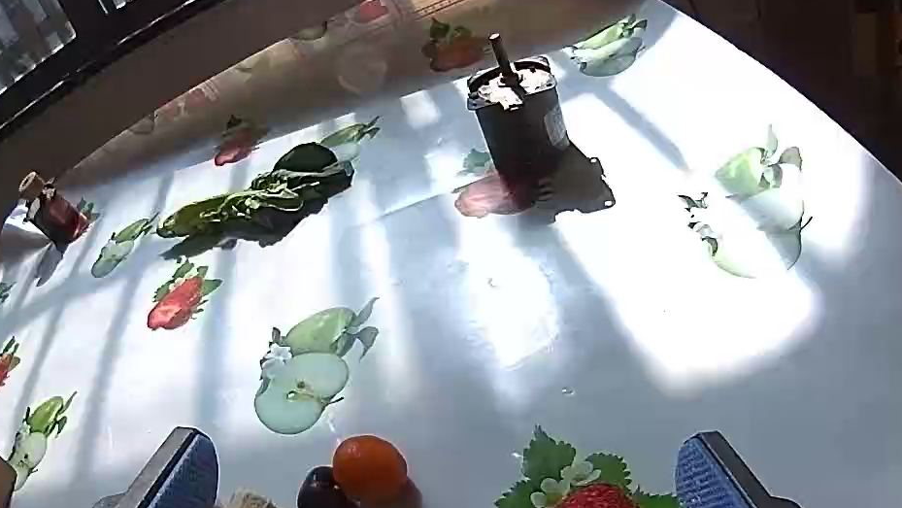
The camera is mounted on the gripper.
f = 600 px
If a divider were set up midway between the black cylindrical can at (520, 121) and the dark plum-like fruit at (320, 499), which compartment would the dark plum-like fruit at (320, 499) end up in, from the camera's view: right or left?
=> left
Someone named the side of the black cylindrical can at (520, 121) that the dark plum-like fruit at (320, 499) is on and got it right. Which side did they name, left or right?
=> left
Rotating the picture 90 degrees counterclockwise, which would sit farther left, the dark plum-like fruit at (320, 499) or the black cylindrical can at (520, 121)?
=> the black cylindrical can
